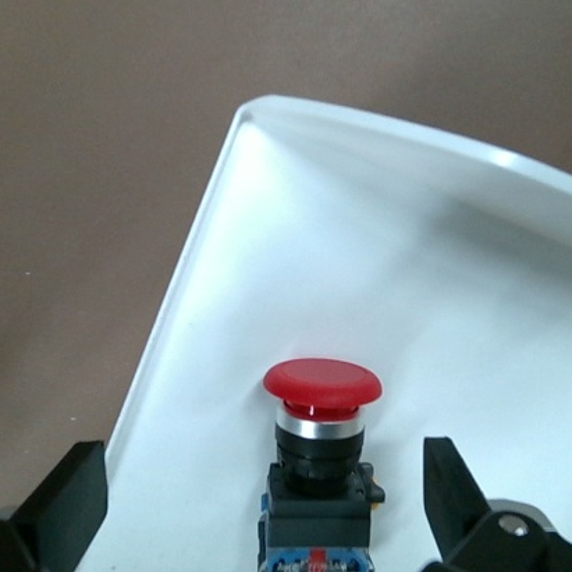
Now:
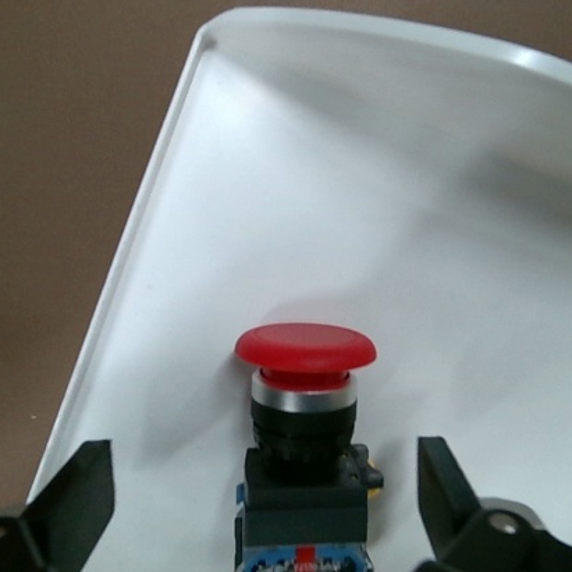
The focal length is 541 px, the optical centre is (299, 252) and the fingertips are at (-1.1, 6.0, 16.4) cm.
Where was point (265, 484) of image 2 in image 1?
[286, 496]
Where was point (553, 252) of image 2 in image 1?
[541, 299]
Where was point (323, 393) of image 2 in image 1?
[336, 423]
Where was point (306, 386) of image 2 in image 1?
[322, 417]
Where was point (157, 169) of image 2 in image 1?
[201, 224]
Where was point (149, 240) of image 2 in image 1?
[192, 285]
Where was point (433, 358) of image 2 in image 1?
[433, 387]
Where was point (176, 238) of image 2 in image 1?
[214, 284]
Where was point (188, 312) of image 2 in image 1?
[223, 347]
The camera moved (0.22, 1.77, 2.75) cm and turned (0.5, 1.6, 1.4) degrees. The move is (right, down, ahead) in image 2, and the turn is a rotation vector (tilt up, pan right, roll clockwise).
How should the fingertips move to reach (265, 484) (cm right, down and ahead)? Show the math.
Same point in image 1: (286, 496)
Lens distortion: small
With the camera's turn undone = (286, 496) rotated by (-0.5, -1.6, -1.4) degrees = (277, 502)
Parallax in y = 502 - 484 = 18 px
Pixels from centre = 502 - 252 = 250 px
Depth = (focal length * move down - pixels from centre * move ahead) / parallax = (541 * 1.77 - 250 * 2.75) / 18 = (957.57 - 687.5) / 18 = 270.07 / 18 = 15.0 cm
Right of the camera = (x - centre x) * depth / focal length = (265 - 299) * 15.0 / 541 = -0.9 cm
Down from the camera = (y - centre y) * depth / focal length = (484 - 252) * 15.0 / 541 = 6.4 cm
From the fingertips = (right, down, depth) - fingertips = (-0.9, 6.4, 15.0) - (-1.1, 6.0, 16.4) = (0.2, 0.4, -1.4) cm
Between the fingers? yes
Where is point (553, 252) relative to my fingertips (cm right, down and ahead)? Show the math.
Same point in image 1: (541, 299)
Lens distortion: small
With the camera's turn undone = (541, 299) rotated by (-0.5, -1.6, -1.4) degrees = (524, 297)
Parallax in y = 297 - 252 = 45 px
Pixels from centre = 297 - 252 = 45 px
Depth = (focal length * move down - pixels from centre * move ahead) / parallax = (541 * 1.77 - 45 * 2.75) / 45 = (957.57 - 123.75) / 45 = 833.82 / 45 = 18.5 cm
Right of the camera = (x - centre x) * depth / focal length = (553 - 299) * 18.5 / 541 = 8.7 cm
Down from the camera = (y - centre y) * depth / focal length = (252 - 252) * 18.5 / 541 = 0.0 cm
From the fingertips = (right, down, depth) - fingertips = (8.7, 0.0, 18.5) - (-1.1, 6.0, 16.4) = (9.8, -6.0, 2.1) cm
Between the fingers? no
